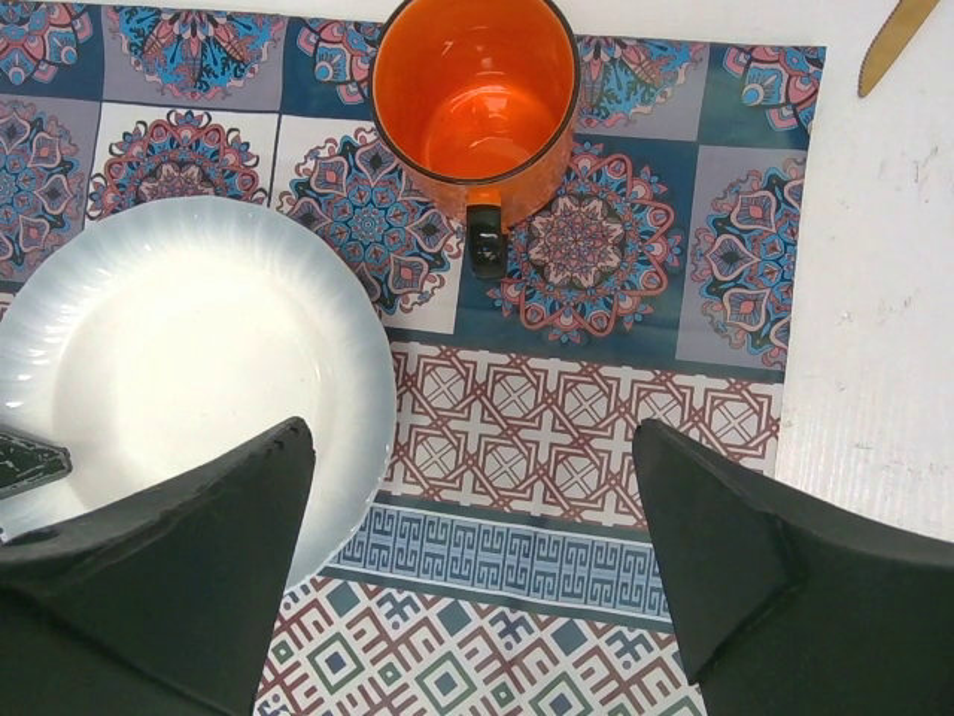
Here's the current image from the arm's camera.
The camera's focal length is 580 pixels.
A person stands opposite the camera, facing it. Is 'reach right from the gold knife at x=880, y=52' the right advice for getting the orange cup at x=474, y=81?
A. yes
B. no

A.

Which of the gold knife at x=880, y=52 or the orange cup at x=474, y=81 would come nearer the other if slid rightward in the camera's view?
A. the orange cup
B. the gold knife

A.

